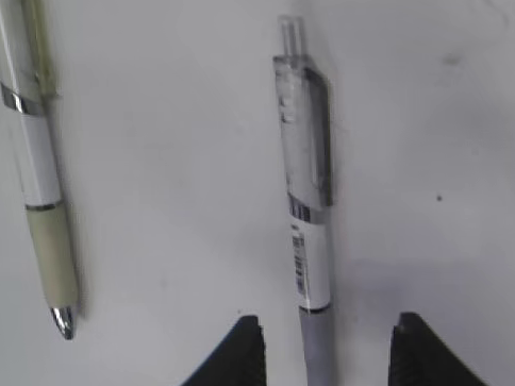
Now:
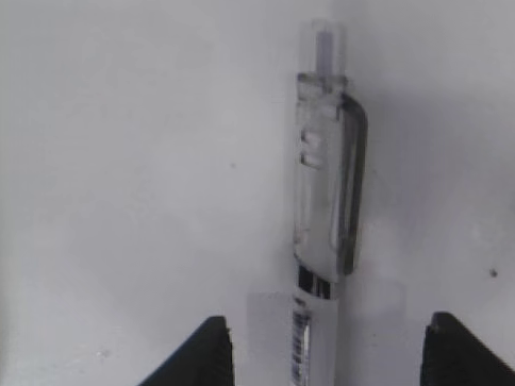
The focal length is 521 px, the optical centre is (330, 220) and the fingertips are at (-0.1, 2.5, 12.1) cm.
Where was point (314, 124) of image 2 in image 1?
[288, 92]
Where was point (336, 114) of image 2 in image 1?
[302, 83]
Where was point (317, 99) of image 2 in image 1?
[288, 73]
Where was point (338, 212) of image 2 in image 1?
[315, 159]
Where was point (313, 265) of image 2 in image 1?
[300, 198]
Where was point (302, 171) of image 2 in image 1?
[284, 128]
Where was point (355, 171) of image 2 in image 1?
[323, 125]
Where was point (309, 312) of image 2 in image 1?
[302, 234]
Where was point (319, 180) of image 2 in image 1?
[296, 133]
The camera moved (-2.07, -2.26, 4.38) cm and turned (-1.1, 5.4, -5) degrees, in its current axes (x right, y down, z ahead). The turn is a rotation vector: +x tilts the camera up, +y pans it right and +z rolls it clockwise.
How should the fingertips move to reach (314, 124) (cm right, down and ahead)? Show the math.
Match in image 1: (288, 92)
Lens distortion: small
With the camera's turn undone = (288, 92) rotated by (1.1, -5.4, 5) degrees = (250, 74)
Disparity in x = 250 − 314 = -64 px
Pixels from centre = 250 − 330 = -80 px
Depth = (focal length × move right − pixels from centre × move ahead) / disparity = (521 × (-2.07) − (-80) × 4.38) / (-64) = (-1078.47 − (-350.4)) / (-64) = -728.07 / (-64) = 11.4 cm
Right of the camera = (x − centre x) × depth / focal length = (314 − 330) × 11.4 / 521 = -0.4 cm
Down from the camera = (y − centre y) × depth / focal length = (124 − 220) × 11.4 / 521 = -2.1 cm
Offset = (right, down, depth) − fingertips = (-0.4, -2.1, 11.4) − (-0.1, 2.5, 12.1) = (-0.3, -4.6, -0.7) cm
Between the fingers? no
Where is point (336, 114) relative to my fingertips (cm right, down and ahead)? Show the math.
Match in image 1: (302, 83)
Lens distortion: small
With the camera's turn undone = (302, 83) rotated by (1.1, -5.4, 5) degrees = (265, 67)
Disparity in x = 265 − 336 = -71 px
Pixels from centre = 265 − 330 = -65 px
Depth = (focal length × move right − pixels from centre × move ahead) / disparity = (521 × (-2.07) − (-65) × 4.38) / (-71) = (-1078.47 − (-284.7)) / (-71) = -793.77 / (-71) = 11.2 cm
Right of the camera = (x − centre x) × depth / focal length = (336 − 330) × 11.2 / 521 = 0.1 cm
Down from the camera = (y − centre y) × depth / focal length = (114 − 220) × 11.2 / 521 = -2.3 cm
Offset = (right, down, depth) − fingertips = (0.1, -2.3, 11.2) − (-0.1, 2.5, 12.1) = (0.2, -4.8, -0.9) cm
Between the fingers? no
